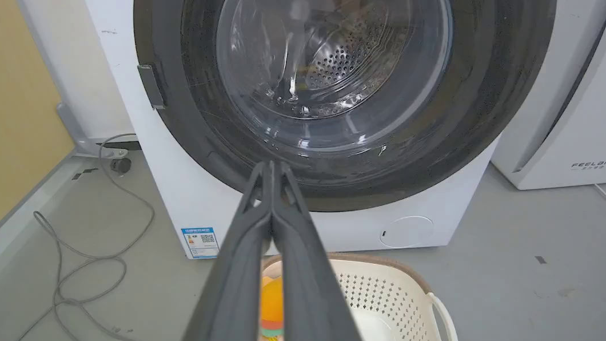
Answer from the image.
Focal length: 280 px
**Question:** What's the distance to the spot at (530, 53) from the camera position in centimetres?
**Answer:** Roughly 31.8 centimetres.

**Question:** Which sits further from the lens, the spot at (67, 214) or the spot at (116, 41)?
**Answer:** The spot at (67, 214).

**Question:** How far away does the spot at (24, 173) sit from the point where this was shot in centimetres?
**Answer:** Roughly 74.3 centimetres.

**Question:** Which one is deeper in the image, the spot at (334, 153) or the spot at (281, 2)?
**Answer:** The spot at (334, 153).

**Question:** Estimate how far from the lens the spot at (31, 219) is. Measure in centimetres.
**Answer:** Roughly 78.6 centimetres.

**Question:** How long would a straight line from the spot at (31, 219) to the spot at (116, 41) be in centimetres?
**Answer:** Roughly 82.6 centimetres.

**Question:** How far apart, point to point, are the spot at (67, 214) and the spot at (334, 153) in centimetres?
**Answer:** Roughly 87.6 centimetres.

